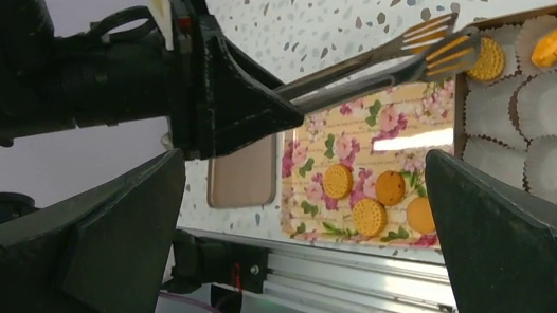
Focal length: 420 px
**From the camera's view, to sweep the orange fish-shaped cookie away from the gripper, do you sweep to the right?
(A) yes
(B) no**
A

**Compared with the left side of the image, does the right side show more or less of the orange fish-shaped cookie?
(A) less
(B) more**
B

